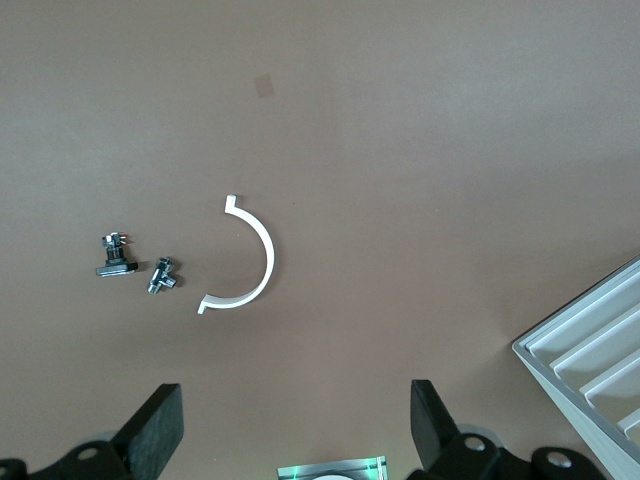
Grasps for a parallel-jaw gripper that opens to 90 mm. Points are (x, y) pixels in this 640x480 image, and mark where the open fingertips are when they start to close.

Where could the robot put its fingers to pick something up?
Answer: [[105, 228], [131, 279]]

